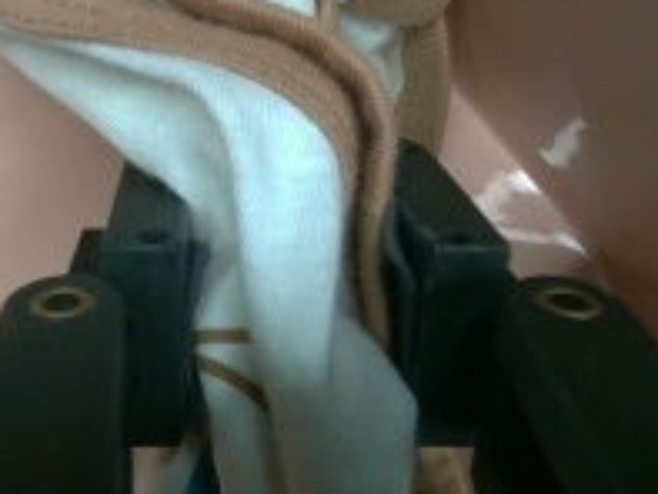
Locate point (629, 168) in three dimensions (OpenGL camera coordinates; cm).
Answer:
(5.0, 1.4, -13.1)

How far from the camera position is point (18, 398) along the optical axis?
0.059m

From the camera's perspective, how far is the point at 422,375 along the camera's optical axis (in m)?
0.088

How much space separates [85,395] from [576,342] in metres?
0.047

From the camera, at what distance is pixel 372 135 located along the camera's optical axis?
9.3cm

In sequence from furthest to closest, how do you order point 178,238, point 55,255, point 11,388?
point 55,255
point 178,238
point 11,388

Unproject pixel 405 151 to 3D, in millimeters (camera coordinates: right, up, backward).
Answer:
(11, 14, -107)

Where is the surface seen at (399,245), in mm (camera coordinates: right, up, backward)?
(8, 0, -92)

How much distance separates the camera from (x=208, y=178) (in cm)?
9.1

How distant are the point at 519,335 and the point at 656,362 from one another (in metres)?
0.012

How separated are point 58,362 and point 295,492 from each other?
33mm

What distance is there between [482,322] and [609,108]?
56 millimetres

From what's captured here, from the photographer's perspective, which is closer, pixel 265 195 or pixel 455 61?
pixel 265 195

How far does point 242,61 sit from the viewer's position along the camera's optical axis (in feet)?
0.285

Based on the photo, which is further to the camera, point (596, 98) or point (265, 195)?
point (596, 98)

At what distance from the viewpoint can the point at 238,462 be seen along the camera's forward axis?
8.6cm

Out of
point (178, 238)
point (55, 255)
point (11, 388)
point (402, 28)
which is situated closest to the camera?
point (11, 388)

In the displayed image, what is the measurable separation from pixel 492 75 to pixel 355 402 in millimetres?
72

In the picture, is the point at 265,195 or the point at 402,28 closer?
the point at 265,195

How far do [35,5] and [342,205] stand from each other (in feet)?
0.155

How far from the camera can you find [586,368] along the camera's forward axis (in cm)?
7.2

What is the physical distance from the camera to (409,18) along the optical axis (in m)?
0.111

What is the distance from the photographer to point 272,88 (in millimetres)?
87
